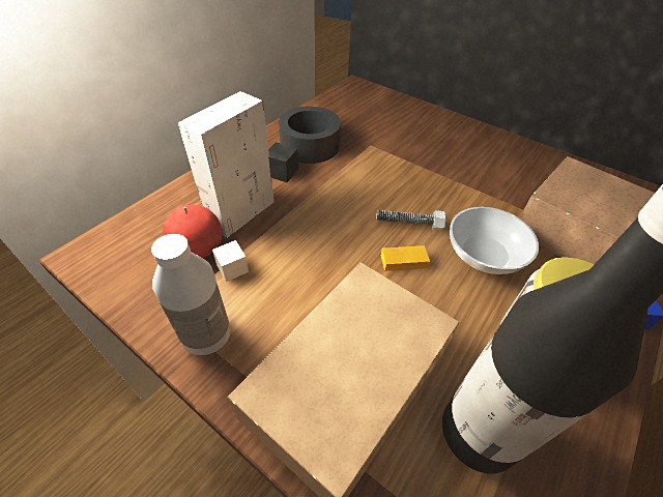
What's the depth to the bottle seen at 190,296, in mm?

359 mm

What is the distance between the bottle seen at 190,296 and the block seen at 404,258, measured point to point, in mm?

278 mm

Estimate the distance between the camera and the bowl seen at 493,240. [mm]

558 mm

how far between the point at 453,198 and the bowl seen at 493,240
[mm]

102 mm

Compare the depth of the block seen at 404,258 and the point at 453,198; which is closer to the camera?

the block seen at 404,258

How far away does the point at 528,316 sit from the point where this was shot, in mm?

243 mm

